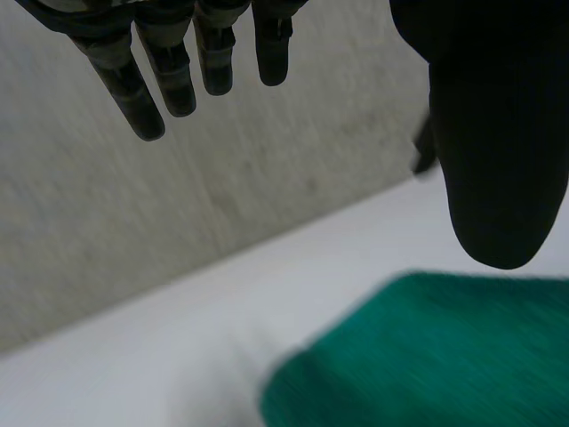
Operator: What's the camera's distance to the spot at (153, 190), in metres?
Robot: roughly 0.594 m
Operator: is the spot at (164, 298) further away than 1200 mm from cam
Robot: nope
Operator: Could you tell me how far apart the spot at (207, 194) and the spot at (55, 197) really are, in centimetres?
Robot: roughly 23.6 cm
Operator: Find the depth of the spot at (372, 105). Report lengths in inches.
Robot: roughly 29.7 in
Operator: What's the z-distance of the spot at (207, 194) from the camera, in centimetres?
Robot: roughly 63.2 cm
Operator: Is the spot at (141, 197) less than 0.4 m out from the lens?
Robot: nope
